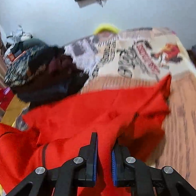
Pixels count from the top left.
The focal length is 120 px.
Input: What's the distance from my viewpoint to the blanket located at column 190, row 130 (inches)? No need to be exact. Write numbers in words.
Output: Seven inches.
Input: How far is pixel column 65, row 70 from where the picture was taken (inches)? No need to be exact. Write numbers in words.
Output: Sixteen inches.
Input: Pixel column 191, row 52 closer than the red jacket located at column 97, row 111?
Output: No.
